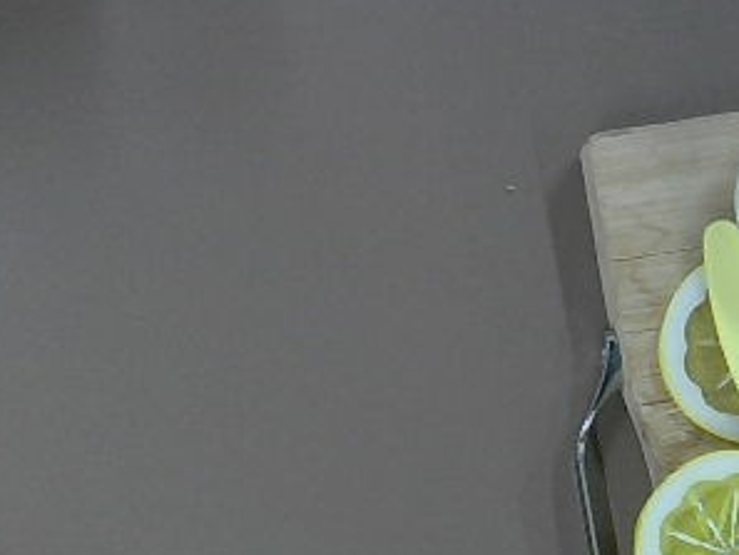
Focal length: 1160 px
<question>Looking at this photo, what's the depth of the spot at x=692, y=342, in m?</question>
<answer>Approximately 0.34 m.</answer>
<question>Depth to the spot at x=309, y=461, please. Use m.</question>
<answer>Looks like 0.36 m.</answer>
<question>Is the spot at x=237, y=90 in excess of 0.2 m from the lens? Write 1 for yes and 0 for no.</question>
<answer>1</answer>
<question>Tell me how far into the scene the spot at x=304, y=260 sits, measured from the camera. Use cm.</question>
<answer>37 cm.</answer>
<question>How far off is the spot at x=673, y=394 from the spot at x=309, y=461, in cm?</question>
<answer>They're about 11 cm apart.</answer>
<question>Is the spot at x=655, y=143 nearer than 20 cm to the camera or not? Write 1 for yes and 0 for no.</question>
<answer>0</answer>
